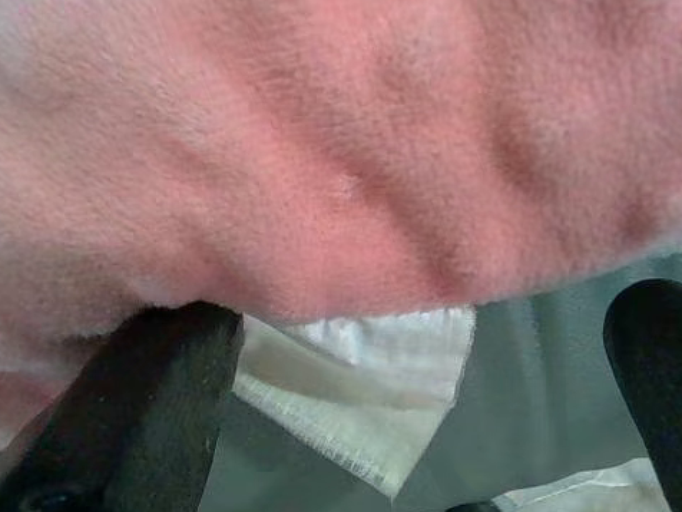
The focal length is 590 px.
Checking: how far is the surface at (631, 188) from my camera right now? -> 71 mm
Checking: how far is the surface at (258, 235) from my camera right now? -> 75 mm
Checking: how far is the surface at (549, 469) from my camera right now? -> 245 mm
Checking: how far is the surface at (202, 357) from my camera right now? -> 82 mm
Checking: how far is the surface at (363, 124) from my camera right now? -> 68 mm
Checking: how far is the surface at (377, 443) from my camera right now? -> 150 mm
